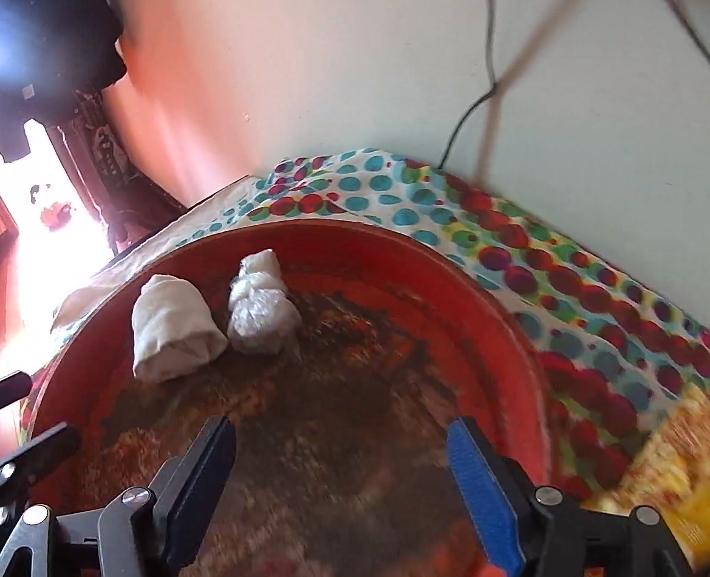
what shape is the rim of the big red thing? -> round
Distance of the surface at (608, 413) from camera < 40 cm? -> yes
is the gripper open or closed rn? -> open
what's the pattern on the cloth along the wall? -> multicolored polka dots on white
